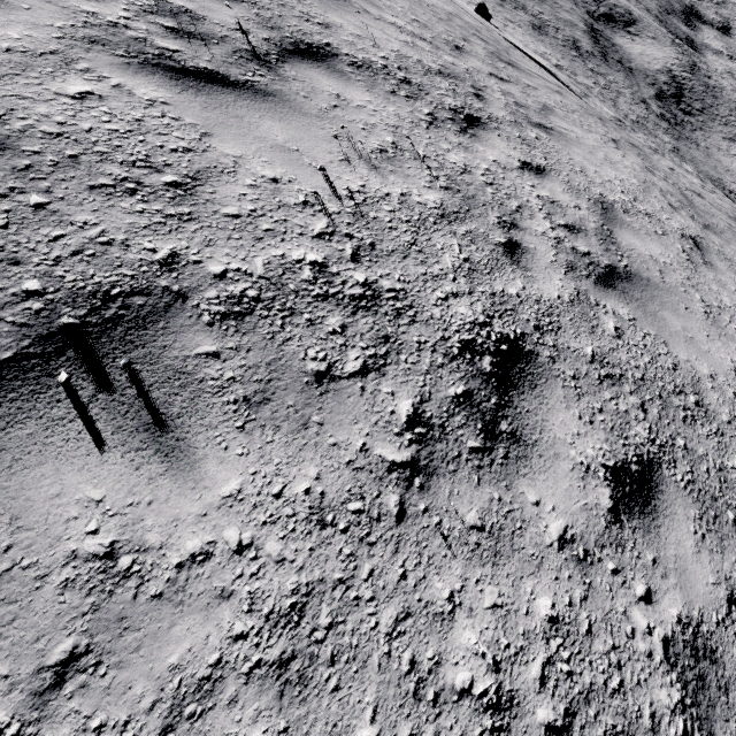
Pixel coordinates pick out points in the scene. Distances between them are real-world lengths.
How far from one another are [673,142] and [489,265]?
60.4 metres

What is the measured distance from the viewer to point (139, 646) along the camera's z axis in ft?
3.57

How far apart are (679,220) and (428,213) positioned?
587 centimetres

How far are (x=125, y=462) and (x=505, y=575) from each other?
160 cm

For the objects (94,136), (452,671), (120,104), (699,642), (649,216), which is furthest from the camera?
(649,216)

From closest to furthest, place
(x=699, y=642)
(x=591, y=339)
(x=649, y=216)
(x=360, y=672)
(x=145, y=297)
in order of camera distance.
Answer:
(x=360, y=672)
(x=145, y=297)
(x=699, y=642)
(x=591, y=339)
(x=649, y=216)

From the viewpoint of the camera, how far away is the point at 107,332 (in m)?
1.52

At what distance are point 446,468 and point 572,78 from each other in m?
45.7

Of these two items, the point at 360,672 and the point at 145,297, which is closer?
the point at 360,672

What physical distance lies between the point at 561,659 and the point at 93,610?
1743mm

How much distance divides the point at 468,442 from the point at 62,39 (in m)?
3.61

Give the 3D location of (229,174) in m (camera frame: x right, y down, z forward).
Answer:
(-0.86, -1.20, 2.28)

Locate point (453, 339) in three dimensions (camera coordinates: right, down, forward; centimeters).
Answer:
(53, -17, 226)

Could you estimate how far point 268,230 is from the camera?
2154 millimetres

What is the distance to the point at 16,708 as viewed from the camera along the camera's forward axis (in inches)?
37.4

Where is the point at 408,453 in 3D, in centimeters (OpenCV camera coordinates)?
(19, 41, 175)

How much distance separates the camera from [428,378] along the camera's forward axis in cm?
203

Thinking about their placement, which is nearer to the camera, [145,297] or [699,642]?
[145,297]

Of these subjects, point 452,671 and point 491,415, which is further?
point 491,415

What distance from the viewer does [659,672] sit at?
5.48 feet

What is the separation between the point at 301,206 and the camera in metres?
2.38

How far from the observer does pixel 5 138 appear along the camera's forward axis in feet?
5.93

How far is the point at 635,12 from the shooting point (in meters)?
76.4
